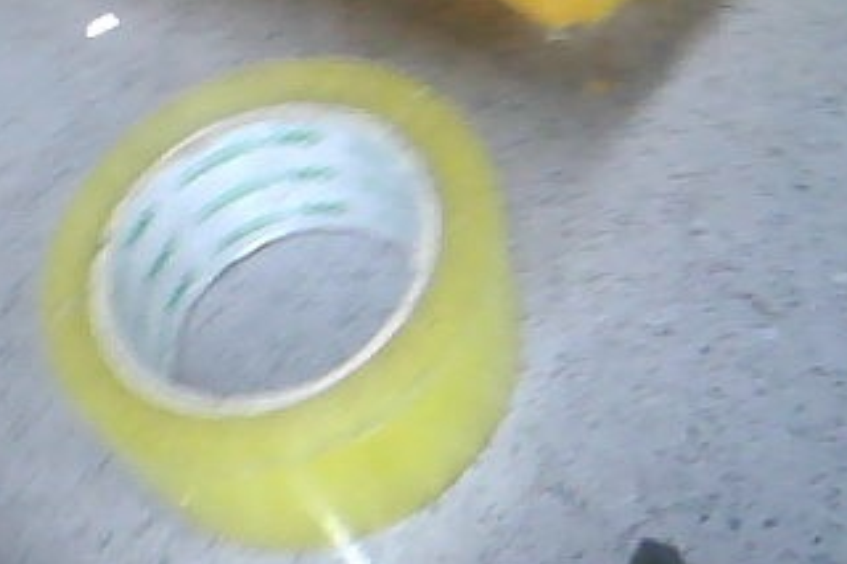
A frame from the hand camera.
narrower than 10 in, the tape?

yes

